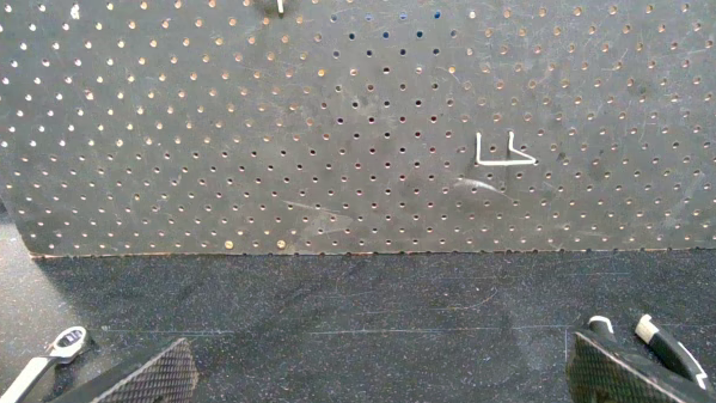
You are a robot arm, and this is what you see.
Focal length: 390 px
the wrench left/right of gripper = Left.
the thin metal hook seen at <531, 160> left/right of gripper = Right.
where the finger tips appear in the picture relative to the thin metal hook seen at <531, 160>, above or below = Below.
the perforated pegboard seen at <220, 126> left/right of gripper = Left.
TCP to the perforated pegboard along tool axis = 25 cm.
